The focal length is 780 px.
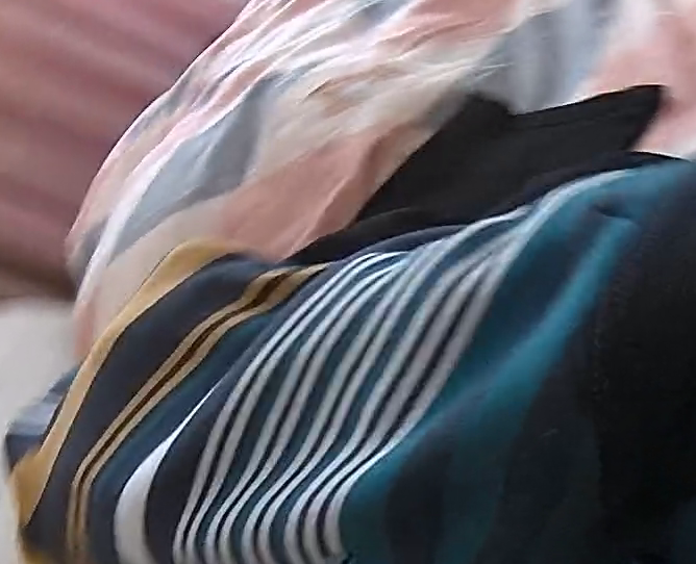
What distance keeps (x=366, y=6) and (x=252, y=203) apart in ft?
0.995

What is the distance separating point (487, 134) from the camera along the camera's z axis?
1.543ft

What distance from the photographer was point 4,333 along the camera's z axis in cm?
115.6

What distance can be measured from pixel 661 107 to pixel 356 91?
23.1 centimetres

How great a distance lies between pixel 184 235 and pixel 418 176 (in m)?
0.191

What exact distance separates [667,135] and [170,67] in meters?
1.396

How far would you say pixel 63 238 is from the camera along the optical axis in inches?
68.28

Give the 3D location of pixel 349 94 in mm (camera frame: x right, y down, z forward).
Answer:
(-2, -136, 553)

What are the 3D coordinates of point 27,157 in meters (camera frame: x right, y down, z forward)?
(-0.727, -0.292, 1.641)

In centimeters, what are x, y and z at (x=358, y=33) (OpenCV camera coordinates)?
(0.4, -22.6, 68.6)

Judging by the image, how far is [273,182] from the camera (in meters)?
0.546

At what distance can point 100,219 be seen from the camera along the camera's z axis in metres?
1.044

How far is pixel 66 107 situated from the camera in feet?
5.290

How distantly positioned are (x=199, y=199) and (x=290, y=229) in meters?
0.101

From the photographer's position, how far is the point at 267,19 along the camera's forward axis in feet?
3.322

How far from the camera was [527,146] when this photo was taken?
44.0 cm

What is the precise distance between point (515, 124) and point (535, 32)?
0.120 metres

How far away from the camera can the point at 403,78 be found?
21.46 inches
